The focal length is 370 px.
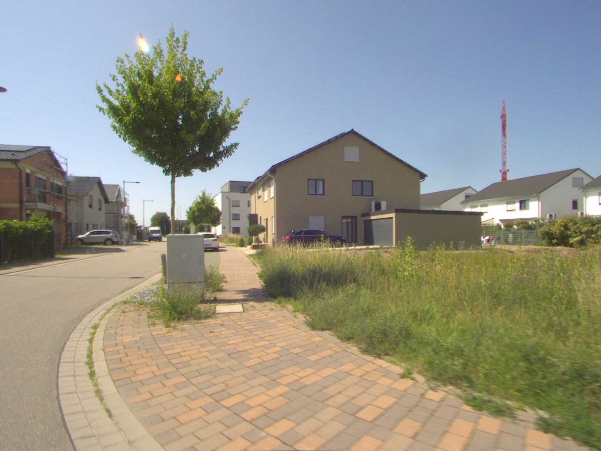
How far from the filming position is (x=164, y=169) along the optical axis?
9.42 meters

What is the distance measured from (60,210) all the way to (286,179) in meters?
18.2

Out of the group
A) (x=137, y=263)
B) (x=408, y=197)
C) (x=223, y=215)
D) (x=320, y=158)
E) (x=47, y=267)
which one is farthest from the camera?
(x=223, y=215)

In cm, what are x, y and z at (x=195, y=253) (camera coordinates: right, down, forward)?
(-226, 59, 787)

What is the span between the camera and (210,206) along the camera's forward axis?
130 ft

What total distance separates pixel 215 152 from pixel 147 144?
62.1 inches

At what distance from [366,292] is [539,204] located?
50.2 metres

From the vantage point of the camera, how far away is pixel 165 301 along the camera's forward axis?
768 cm

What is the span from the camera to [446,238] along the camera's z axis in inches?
1037

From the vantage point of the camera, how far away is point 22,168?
25.0 meters

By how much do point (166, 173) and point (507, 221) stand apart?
44.0 metres

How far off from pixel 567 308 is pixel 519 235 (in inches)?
1376

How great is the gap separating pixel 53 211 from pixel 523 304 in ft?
102

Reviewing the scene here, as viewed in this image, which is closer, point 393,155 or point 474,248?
point 474,248

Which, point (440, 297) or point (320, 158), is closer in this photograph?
point (440, 297)

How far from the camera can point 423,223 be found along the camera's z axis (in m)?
26.0

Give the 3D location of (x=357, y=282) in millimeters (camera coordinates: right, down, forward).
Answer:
(1255, 1197, 8042)

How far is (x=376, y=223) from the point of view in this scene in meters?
28.4

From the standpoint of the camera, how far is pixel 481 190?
6133 centimetres

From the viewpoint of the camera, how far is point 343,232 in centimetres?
3094

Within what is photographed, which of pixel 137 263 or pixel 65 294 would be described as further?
pixel 137 263

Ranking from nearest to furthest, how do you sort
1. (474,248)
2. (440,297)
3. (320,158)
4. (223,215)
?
(440,297), (474,248), (320,158), (223,215)

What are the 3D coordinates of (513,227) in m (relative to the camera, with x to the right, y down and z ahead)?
(24.64, 0.27, 42.90)
